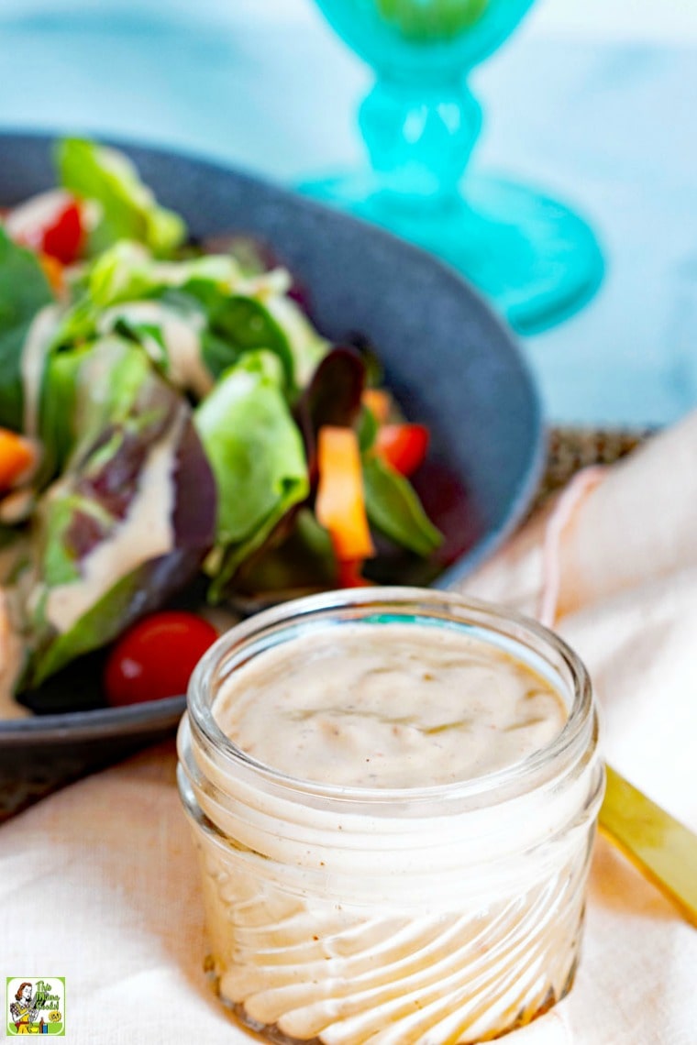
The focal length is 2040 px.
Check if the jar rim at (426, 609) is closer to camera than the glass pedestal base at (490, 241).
yep
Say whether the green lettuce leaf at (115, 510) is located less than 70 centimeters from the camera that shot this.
yep
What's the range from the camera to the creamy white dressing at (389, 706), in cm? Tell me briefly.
The depth of the creamy white dressing at (389, 706) is 33.2 centimeters.
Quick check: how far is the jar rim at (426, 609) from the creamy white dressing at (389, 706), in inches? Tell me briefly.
From the jar rim at (426, 609) to the creamy white dressing at (389, 706) it is 1.1 inches.
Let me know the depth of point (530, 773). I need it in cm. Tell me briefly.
The distance from the camera to point (530, 773) is 31.5 centimeters.
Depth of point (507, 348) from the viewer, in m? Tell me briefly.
Relative to the camera, point (507, 348) sits at a depth of 0.484 meters.
